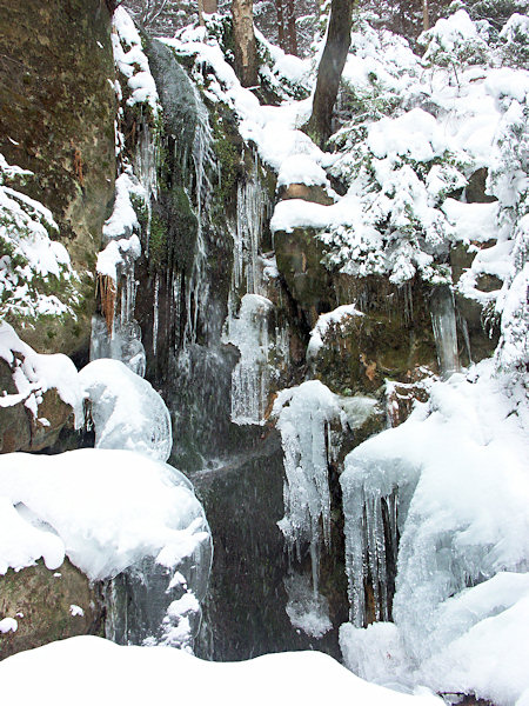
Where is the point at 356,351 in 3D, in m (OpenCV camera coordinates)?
(1.27, -0.02, 7.38)

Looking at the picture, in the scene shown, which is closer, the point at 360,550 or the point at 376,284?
the point at 360,550

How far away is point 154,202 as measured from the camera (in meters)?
7.29

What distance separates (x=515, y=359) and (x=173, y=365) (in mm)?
4581

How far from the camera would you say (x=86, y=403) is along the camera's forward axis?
5152 mm

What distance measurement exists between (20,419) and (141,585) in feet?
6.47

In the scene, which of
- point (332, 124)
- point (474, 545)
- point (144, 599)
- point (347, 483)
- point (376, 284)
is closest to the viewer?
point (144, 599)

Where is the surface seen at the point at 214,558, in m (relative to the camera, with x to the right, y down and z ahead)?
(-0.72, 2.96, 7.71)

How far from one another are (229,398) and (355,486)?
279cm

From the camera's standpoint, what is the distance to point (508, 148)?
234 inches

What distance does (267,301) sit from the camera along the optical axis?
8.31 m

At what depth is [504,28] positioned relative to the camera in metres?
10.4

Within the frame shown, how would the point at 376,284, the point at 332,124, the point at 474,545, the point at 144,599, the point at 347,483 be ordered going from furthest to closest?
the point at 332,124 > the point at 376,284 > the point at 347,483 > the point at 474,545 > the point at 144,599

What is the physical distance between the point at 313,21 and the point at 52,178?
9.79 meters

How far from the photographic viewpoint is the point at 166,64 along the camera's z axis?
27.3ft

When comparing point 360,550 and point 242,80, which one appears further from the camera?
point 242,80

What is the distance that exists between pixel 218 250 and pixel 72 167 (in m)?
2.54

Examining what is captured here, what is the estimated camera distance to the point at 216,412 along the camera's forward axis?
796 cm

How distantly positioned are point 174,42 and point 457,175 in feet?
17.7

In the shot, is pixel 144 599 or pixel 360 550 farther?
pixel 360 550

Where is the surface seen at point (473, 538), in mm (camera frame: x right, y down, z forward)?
(1653, 1467, 4234)

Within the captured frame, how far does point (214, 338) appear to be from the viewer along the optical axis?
26.0 ft

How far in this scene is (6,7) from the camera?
5562 millimetres
